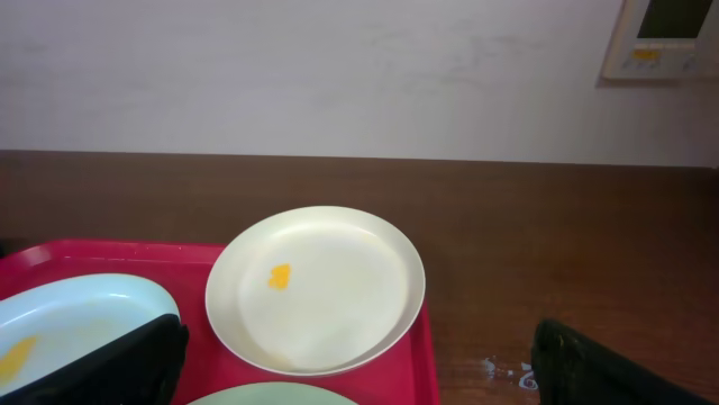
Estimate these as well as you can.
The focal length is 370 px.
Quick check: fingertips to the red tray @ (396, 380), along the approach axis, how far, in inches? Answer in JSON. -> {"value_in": 4.5}
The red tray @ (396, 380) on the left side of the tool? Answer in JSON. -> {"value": false}
